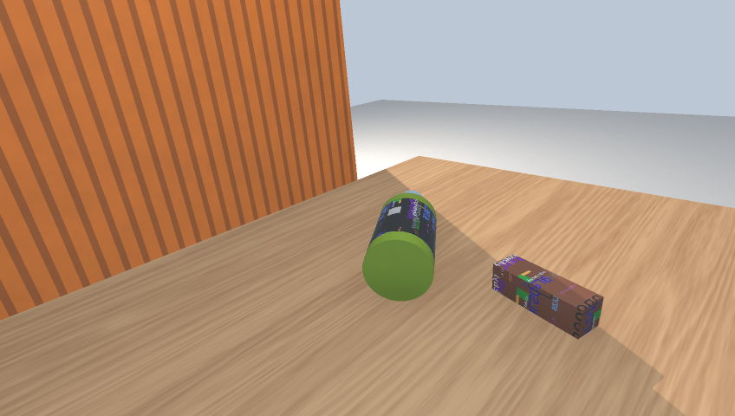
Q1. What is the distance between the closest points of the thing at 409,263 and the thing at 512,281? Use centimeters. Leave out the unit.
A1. 4.8

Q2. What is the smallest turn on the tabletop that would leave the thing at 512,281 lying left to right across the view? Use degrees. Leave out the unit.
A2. 59

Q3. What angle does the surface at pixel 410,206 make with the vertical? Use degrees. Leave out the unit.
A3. 78

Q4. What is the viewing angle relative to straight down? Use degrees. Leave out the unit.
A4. 67

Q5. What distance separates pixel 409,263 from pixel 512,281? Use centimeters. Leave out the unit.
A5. 8.3

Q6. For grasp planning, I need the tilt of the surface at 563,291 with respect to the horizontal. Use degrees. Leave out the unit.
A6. 0

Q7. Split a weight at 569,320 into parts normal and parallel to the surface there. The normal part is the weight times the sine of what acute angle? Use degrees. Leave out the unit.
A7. 0

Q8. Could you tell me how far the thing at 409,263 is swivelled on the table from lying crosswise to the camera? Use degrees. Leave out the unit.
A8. 80

